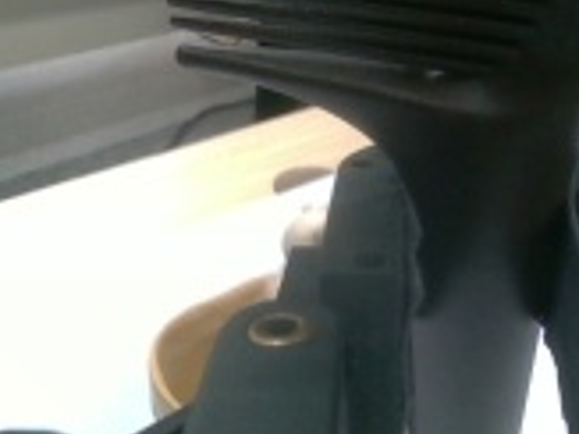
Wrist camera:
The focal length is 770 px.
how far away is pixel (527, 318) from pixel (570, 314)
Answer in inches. 0.4 inches
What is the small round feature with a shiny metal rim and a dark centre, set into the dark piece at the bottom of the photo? It is a metal eyelet, or grommet.
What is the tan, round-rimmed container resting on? A light-coloured tabletop
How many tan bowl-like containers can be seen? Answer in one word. One
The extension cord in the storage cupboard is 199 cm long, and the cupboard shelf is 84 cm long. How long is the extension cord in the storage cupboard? 199 cm
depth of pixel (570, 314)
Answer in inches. 3.3 inches
